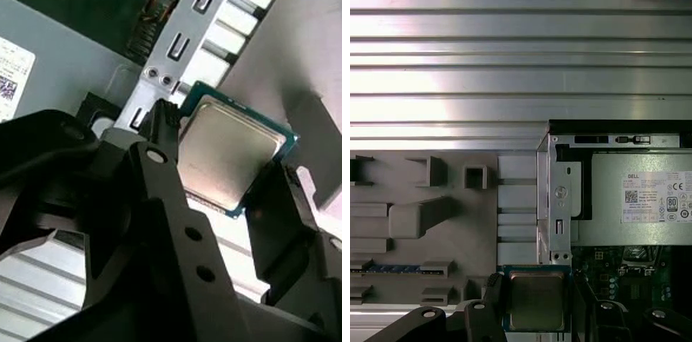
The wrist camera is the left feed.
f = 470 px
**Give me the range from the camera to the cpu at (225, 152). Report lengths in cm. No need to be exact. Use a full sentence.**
The camera is separated from the cpu at (225, 152) by 15 cm.

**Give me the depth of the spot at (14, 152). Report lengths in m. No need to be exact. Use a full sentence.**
The spot at (14, 152) has a depth from the camera of 0.09 m.

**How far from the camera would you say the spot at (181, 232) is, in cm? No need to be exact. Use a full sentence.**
The range from the camera to the spot at (181, 232) is 9 cm.

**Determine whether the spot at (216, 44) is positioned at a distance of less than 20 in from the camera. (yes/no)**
yes

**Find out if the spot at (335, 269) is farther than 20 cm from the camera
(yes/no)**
no

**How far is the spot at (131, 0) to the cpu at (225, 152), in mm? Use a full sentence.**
The spot at (131, 0) and the cpu at (225, 152) are 230 mm apart.

